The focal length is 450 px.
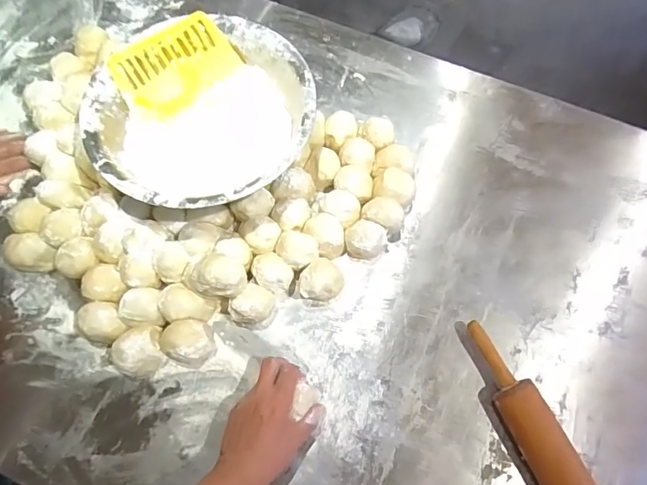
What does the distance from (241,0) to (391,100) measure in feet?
1.115

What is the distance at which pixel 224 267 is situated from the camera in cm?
55.1

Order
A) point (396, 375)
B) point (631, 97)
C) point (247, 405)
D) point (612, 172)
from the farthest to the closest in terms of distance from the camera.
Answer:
point (631, 97), point (612, 172), point (396, 375), point (247, 405)

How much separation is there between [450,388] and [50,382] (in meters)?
0.507

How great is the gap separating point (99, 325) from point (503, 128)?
0.638m

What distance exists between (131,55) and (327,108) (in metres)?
0.282

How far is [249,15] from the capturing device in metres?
0.835

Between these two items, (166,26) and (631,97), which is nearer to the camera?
(166,26)

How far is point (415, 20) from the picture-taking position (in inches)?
70.92

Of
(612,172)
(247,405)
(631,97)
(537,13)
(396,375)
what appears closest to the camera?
(247,405)

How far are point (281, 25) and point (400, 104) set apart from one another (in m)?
0.265

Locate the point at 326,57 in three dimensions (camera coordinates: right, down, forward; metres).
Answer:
(0.006, -0.313, 0.771)

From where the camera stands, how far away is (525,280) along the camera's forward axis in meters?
0.616

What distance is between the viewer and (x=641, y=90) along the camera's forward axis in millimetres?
1632

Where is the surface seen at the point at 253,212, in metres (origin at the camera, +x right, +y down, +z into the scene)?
(-0.093, -0.040, 0.626)

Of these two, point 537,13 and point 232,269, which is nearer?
point 232,269

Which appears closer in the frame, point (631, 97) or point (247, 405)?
point (247, 405)

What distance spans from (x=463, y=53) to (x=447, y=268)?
141.4 centimetres

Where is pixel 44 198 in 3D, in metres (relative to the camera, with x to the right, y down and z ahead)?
(-0.371, -0.059, 0.648)

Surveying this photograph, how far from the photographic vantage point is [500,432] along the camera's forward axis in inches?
21.39

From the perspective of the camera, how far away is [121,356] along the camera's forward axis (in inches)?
21.99

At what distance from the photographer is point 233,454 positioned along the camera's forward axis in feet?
1.578

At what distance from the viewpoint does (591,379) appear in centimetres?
56.1
